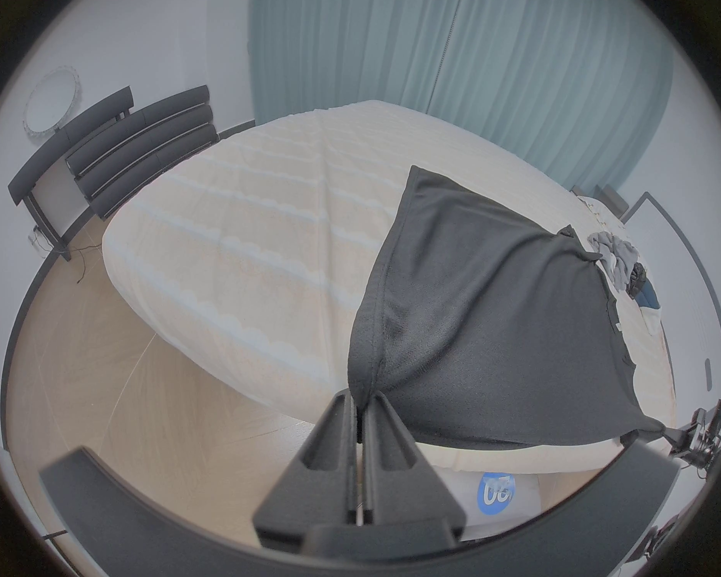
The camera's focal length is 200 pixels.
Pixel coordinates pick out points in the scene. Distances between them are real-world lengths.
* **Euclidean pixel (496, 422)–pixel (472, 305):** 10.6 centimetres
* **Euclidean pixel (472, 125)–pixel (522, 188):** 101.1 centimetres
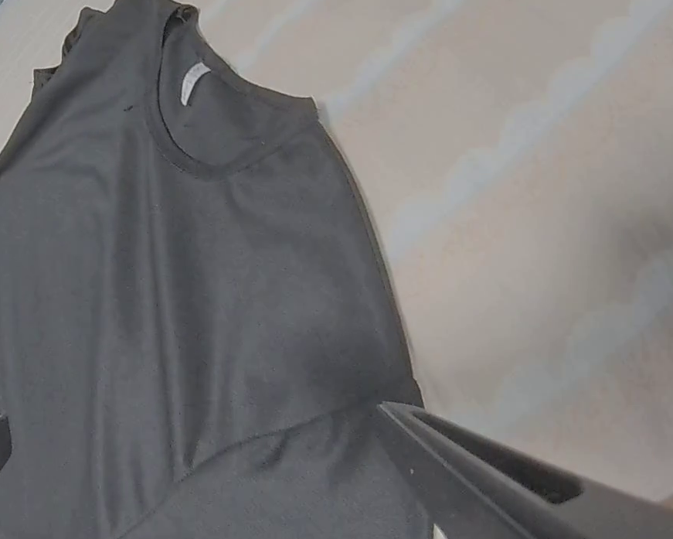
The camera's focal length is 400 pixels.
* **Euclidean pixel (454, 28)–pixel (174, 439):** 23.7 centimetres
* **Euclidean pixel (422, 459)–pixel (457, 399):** 6.7 centimetres
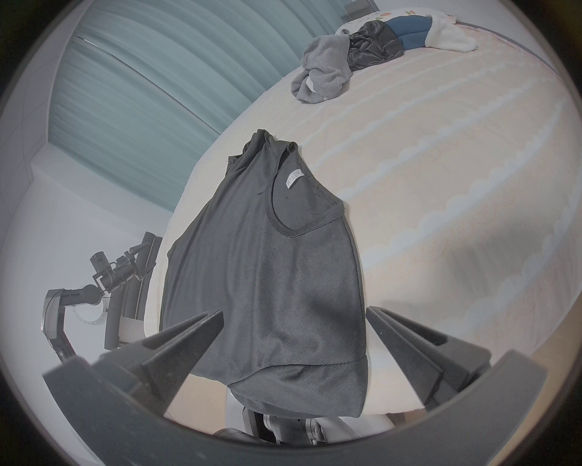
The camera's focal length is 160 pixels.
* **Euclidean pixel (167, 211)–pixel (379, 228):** 297.6 centimetres
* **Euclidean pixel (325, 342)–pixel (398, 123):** 25.5 centimetres
